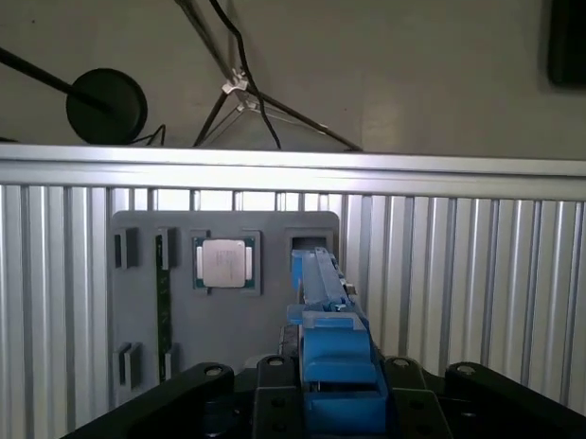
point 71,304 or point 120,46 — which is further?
point 120,46

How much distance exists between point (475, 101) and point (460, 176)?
94.3 centimetres

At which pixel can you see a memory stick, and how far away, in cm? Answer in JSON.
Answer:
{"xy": [163, 307], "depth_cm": 33.4}

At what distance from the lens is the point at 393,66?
1140mm

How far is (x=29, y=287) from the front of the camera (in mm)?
350

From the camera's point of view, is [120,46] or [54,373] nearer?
[54,373]

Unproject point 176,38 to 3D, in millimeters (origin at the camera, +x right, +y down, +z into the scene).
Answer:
(-353, -550, 1139)

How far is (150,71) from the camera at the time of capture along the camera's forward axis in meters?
1.140

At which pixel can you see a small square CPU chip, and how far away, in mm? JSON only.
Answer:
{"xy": [226, 263], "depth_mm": 329}

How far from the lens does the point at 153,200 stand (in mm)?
351

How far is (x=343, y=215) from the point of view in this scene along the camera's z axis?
0.350 metres

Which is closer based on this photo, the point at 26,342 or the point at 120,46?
the point at 26,342

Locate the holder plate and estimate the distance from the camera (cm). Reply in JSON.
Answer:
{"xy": [276, 316], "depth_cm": 34.0}

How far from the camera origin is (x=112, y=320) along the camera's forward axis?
349 millimetres

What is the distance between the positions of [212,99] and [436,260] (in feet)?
3.157

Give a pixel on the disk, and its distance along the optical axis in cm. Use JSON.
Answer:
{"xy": [325, 296], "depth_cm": 15.3}

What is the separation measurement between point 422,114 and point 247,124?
0.532 m

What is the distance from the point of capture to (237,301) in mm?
340

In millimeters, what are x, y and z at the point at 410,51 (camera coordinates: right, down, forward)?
(357, -511, 1141)

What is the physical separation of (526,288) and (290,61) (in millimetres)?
983

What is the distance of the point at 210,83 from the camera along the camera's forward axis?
1.139 meters
